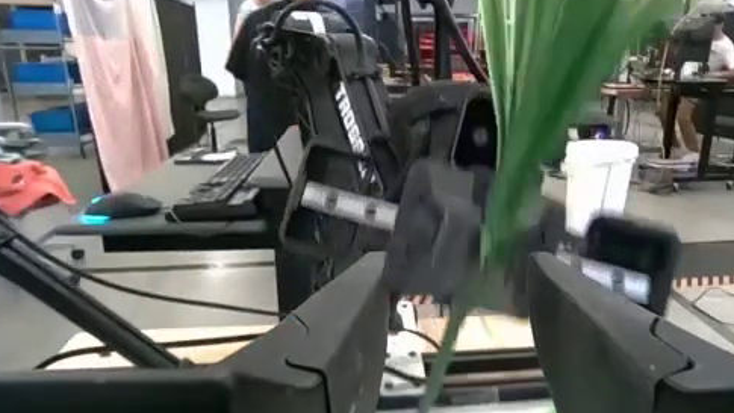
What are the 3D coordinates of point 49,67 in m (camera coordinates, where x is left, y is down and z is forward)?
(2.424, -1.071, 3.962)

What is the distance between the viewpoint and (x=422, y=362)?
565mm

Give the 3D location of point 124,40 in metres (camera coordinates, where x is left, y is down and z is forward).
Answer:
(1.814, -1.259, 3.843)

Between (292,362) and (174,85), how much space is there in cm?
491.8

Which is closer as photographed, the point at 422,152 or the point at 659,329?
the point at 659,329

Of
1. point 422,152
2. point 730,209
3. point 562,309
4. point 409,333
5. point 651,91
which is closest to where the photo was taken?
point 562,309

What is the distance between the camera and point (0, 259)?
1.515 feet

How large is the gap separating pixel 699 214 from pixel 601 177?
115.1 cm

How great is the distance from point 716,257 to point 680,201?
111.8 centimetres

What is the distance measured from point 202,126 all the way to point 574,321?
5.06 m

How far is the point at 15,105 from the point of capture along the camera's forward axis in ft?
13.12

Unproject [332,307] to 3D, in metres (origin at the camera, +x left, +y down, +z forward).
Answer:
(0.005, 0.016, 0.079)

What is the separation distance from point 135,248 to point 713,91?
4466mm

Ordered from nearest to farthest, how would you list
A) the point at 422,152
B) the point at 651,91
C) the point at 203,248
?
the point at 422,152, the point at 203,248, the point at 651,91

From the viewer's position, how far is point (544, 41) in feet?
0.38

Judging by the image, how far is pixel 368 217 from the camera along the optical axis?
23.8 cm

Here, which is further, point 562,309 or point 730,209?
point 730,209

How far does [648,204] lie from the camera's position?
12.627ft

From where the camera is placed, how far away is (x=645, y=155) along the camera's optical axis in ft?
14.10

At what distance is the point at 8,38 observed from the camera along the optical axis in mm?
3868

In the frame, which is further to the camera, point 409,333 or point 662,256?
point 409,333

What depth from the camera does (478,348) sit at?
1.966 feet

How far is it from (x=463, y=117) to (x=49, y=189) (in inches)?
116.53
